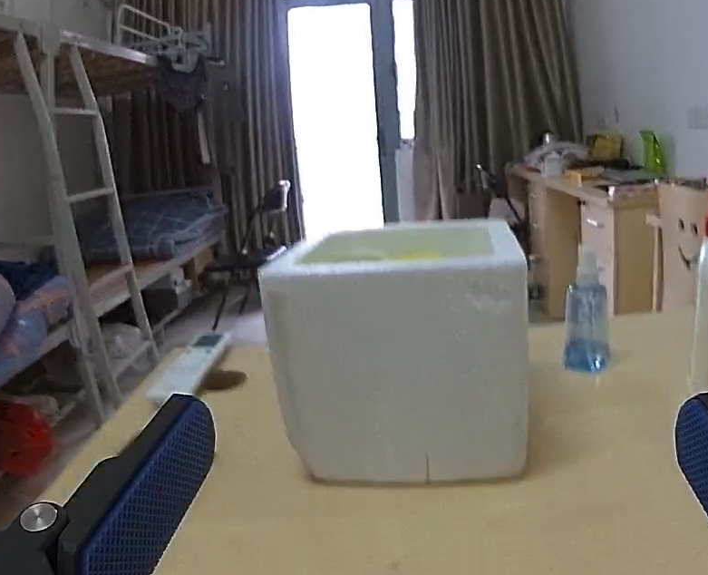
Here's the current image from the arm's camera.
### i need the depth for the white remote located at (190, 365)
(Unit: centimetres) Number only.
59.6

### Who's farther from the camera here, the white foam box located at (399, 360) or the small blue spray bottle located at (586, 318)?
small blue spray bottle

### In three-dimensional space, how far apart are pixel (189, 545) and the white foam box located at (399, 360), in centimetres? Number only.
19.2

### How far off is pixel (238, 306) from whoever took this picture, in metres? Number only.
3.413

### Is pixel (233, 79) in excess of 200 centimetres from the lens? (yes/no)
yes

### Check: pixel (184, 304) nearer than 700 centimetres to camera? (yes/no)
yes

